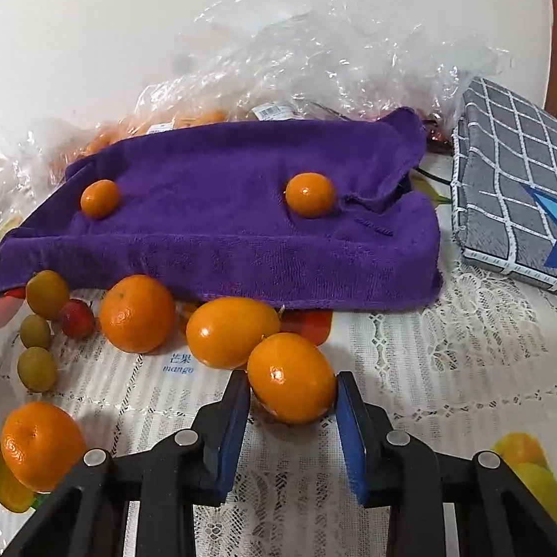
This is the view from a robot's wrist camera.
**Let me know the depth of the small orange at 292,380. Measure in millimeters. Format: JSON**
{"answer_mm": 103}

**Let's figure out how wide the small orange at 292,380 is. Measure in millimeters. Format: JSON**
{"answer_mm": 28}

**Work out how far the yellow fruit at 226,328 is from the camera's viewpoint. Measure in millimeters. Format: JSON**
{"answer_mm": 126}

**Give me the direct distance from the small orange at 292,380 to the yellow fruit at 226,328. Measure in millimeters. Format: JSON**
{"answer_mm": 39}

